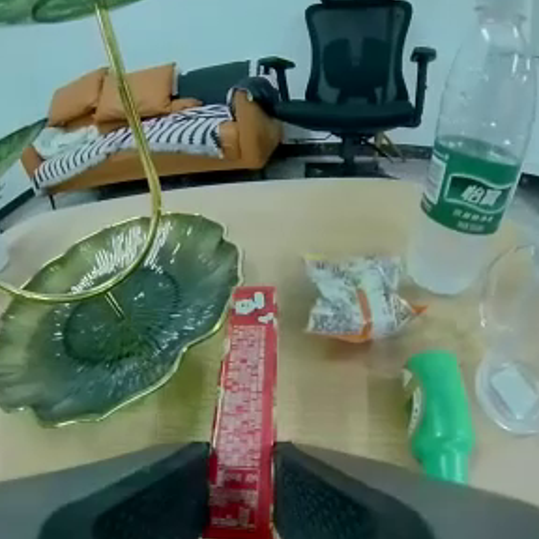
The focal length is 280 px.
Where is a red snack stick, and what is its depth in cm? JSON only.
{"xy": [244, 392], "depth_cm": 11.9}
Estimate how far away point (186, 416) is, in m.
0.185
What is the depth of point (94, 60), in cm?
150.6
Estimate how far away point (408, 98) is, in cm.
103.8
